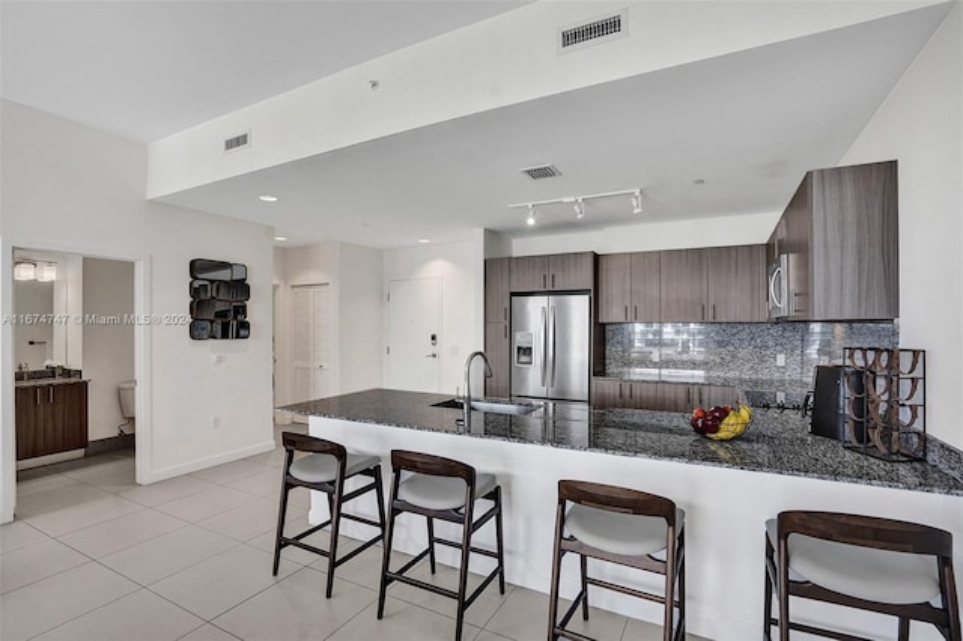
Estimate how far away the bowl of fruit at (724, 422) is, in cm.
221.9
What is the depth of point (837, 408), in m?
2.207
